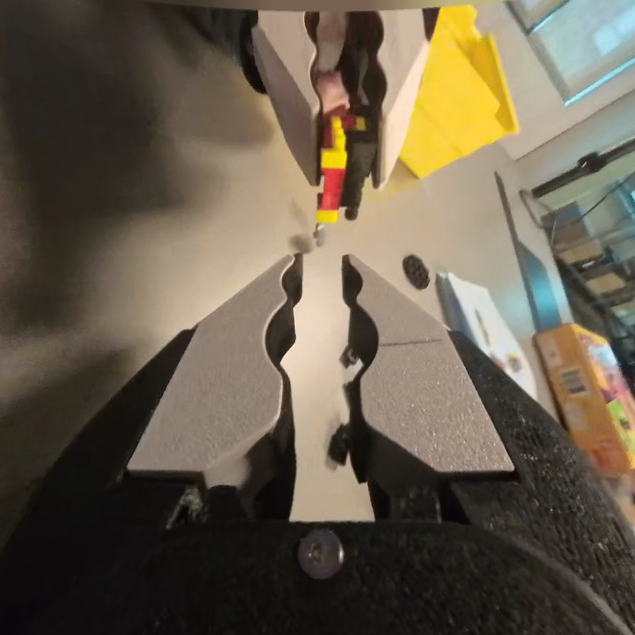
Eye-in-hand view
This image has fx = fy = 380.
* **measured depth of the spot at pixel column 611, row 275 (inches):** 142.8
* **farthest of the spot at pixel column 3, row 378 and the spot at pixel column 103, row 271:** spot at pixel column 103, row 271
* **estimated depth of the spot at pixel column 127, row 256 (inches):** 6.5
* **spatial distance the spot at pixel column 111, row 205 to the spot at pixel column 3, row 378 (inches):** 3.3
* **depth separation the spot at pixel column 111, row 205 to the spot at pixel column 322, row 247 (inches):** 3.5
